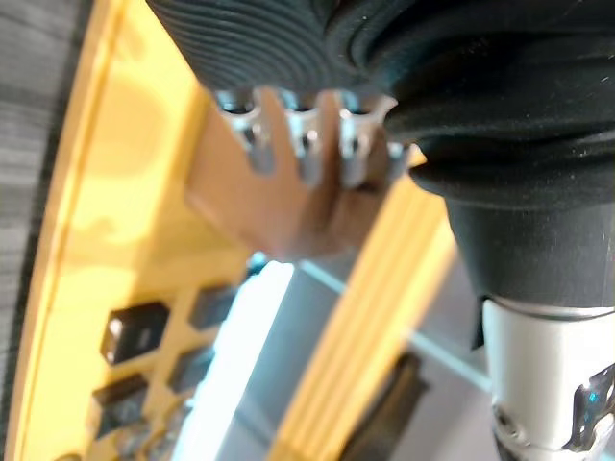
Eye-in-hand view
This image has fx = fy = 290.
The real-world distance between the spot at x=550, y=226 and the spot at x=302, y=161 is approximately 12.2 cm.
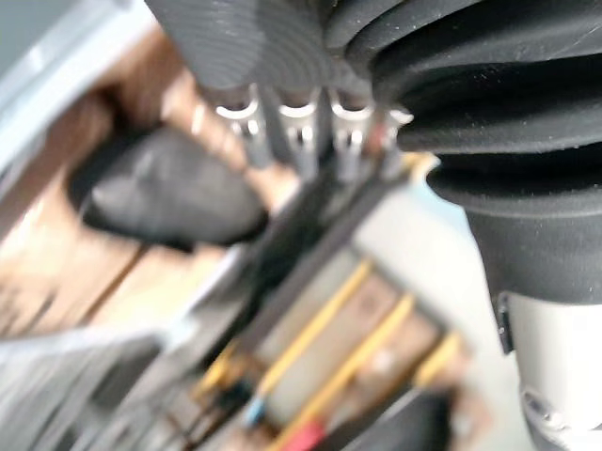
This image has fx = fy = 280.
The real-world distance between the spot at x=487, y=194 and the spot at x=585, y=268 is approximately 4.8 cm.
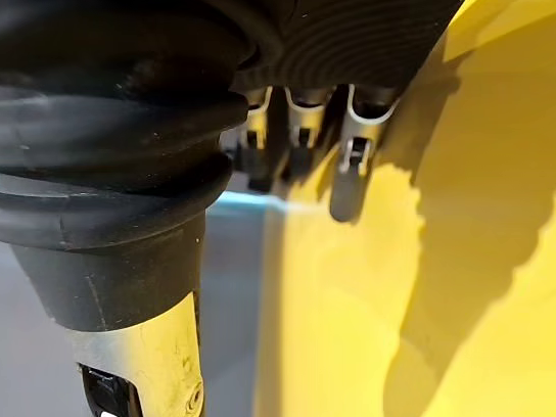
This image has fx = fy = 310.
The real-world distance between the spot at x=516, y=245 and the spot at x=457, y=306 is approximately 3.3 cm.
